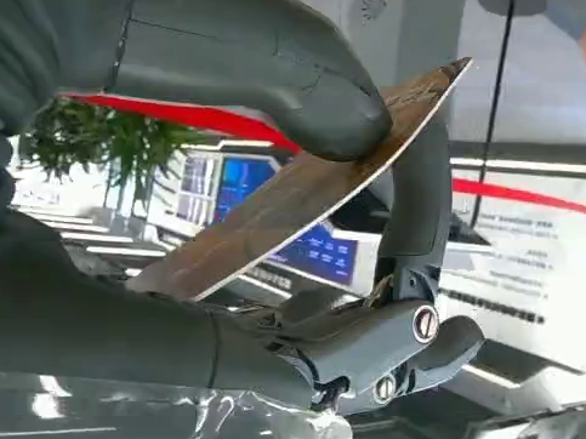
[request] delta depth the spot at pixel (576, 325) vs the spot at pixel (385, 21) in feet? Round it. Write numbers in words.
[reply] twelve feet
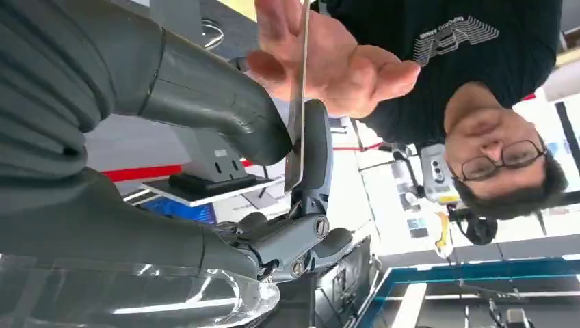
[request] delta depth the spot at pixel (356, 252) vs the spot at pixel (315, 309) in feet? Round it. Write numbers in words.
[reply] two feet
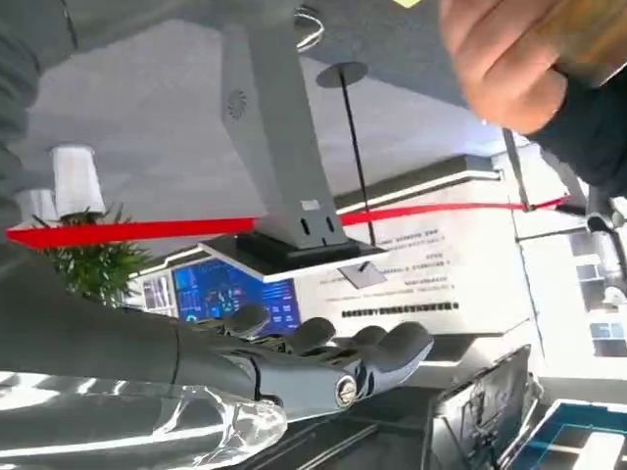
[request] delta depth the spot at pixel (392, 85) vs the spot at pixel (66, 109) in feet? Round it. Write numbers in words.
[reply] two feet
